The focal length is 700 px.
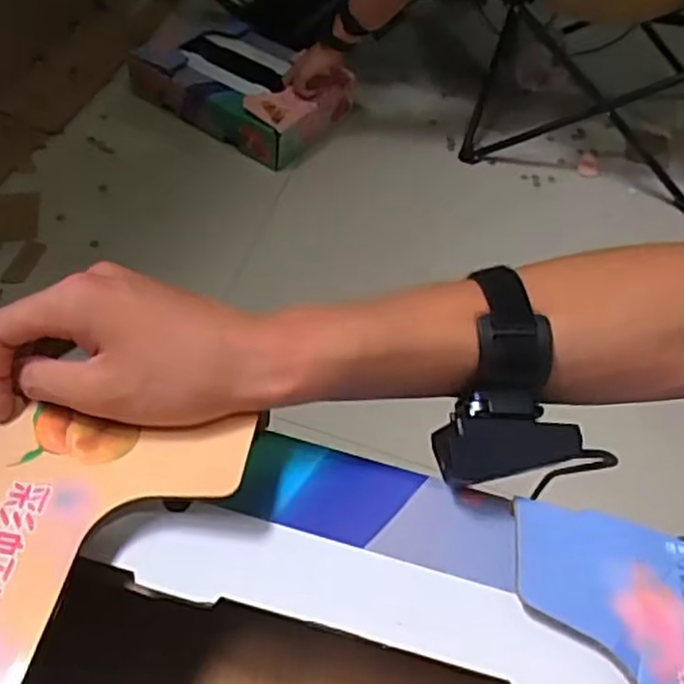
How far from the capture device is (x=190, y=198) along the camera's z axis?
1.256m

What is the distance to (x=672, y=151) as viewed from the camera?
1.477 m

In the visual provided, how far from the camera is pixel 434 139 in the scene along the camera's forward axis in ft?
4.696

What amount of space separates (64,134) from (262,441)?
1.142 m

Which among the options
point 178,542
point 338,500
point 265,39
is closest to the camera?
point 178,542

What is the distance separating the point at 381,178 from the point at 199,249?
0.396 m

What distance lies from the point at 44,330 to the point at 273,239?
1008 millimetres

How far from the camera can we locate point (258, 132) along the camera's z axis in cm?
130.1

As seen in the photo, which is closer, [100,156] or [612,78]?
[100,156]

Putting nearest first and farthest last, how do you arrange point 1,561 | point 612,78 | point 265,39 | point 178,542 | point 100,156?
point 1,561, point 178,542, point 100,156, point 265,39, point 612,78

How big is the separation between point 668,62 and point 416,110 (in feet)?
2.117

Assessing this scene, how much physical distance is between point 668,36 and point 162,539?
5.606 feet

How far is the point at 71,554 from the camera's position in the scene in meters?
0.300

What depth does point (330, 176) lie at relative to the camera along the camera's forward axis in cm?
134.9

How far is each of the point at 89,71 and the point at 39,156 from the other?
0.255m

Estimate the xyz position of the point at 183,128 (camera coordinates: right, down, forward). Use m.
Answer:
(-0.314, -0.423, 1.336)

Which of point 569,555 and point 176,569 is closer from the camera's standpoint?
point 176,569

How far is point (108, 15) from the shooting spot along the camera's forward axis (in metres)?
1.487

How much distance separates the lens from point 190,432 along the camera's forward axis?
0.339 meters

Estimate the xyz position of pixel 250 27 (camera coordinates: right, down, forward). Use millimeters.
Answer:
(-193, -668, 1428)

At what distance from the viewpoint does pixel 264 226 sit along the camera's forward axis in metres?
1.310

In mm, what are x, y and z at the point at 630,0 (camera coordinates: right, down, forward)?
(454, -542, 1113)

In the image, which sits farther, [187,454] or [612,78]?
[612,78]
